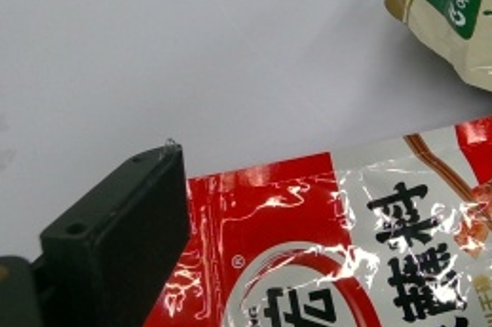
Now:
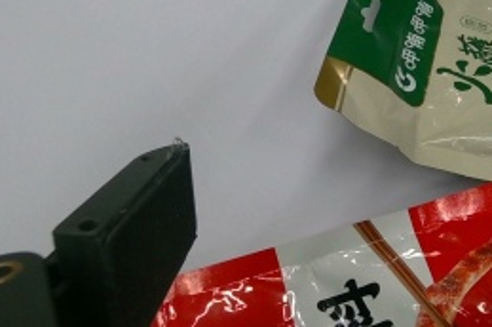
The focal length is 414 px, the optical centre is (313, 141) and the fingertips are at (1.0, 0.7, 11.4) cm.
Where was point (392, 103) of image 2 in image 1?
[447, 31]
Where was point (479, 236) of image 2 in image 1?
out of view
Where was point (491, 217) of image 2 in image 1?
out of view
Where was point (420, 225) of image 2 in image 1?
[465, 140]
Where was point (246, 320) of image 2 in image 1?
[300, 214]
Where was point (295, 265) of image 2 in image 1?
[347, 169]
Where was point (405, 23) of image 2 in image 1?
out of view
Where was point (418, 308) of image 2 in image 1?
[463, 208]
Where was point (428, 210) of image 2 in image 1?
[473, 127]
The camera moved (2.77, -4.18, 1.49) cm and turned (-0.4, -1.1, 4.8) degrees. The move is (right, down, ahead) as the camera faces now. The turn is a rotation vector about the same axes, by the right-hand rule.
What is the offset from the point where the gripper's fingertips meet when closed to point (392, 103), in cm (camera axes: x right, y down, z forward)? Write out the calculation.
In image 1: (447, 31)
Lens distortion: small
Corrected for the turn = (447, 31) rotated by (0.4, 1.1, -4.8) degrees = (446, 16)
Parallax in y = 16 - 103 = -87 px
Pixels from centre = 16 - 141 = -125 px
Depth = (focal length * move down - pixels from centre * move ahead) / parallax = (414 * (-4.18) - (-125) * 1.49) / (-87) = (-1730.52 - (-186.25)) / (-87) = -1544.27 / (-87) = 17.8 cm
Right of the camera = (x - centre x) * depth / focal length = (392 - 313) * 17.8 / 414 = 3.4 cm
Down from the camera = (y - centre y) * depth / focal length = (103 - 141) * 17.8 / 414 = -1.6 cm
Offset = (right, down, depth) - fingertips = (3.4, -1.6, 17.8) - (1.0, 0.7, 11.4) = (2.4, -2.3, 6.4) cm
Between the fingers? no
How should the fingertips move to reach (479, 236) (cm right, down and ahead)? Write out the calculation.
In image 1: out of view, so can't triangulate
Depth by eye: about 15.9 cm
Right of the camera = (x - centre x) * depth / focal length = (479 - 313) * 15.9 / 414 = 6.4 cm
Down from the camera = (y - centre y) * depth / focal length = (236 - 141) * 15.9 / 414 = 3.6 cm
Offset = (right, down, depth) - fingertips = (6.4, 3.6, 15.9) - (1.0, 0.7, 11.4) = (5.4, 2.9, 4.5) cm
Between the fingers? no
